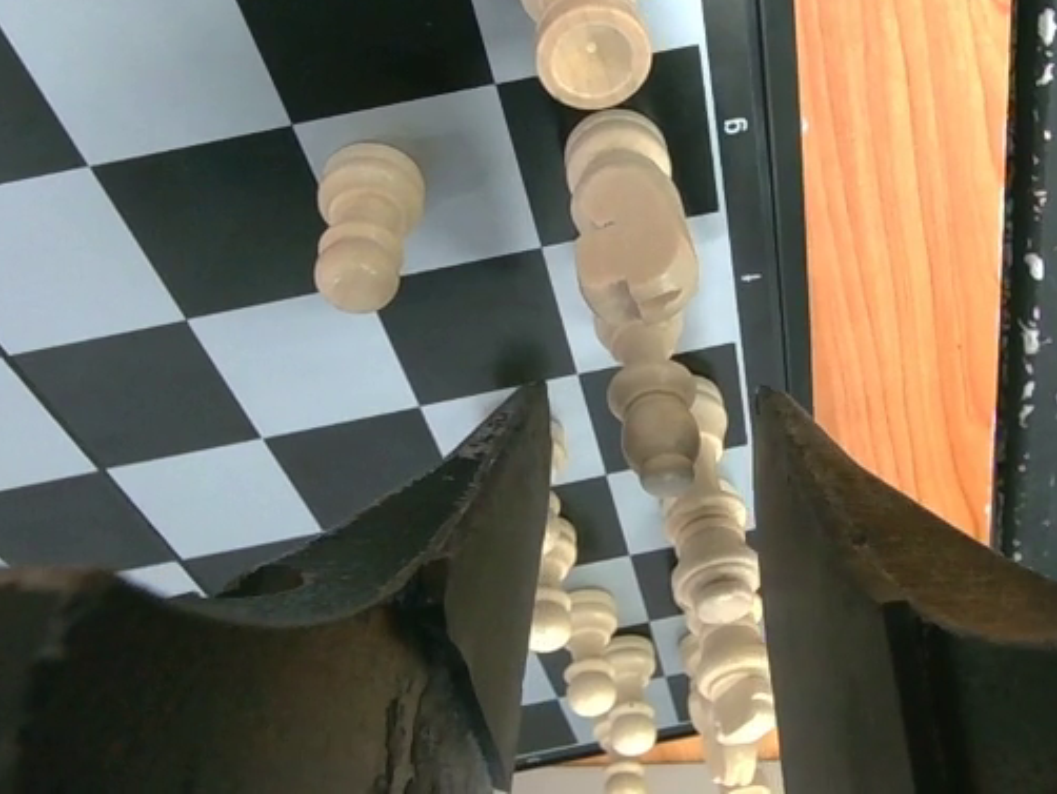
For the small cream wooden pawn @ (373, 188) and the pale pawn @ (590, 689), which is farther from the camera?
The pale pawn
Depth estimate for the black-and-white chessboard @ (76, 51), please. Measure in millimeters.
126 millimeters
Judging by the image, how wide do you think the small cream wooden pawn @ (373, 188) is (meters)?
0.012 meters
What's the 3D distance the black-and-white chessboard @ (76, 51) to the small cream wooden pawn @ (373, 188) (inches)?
1.7 inches
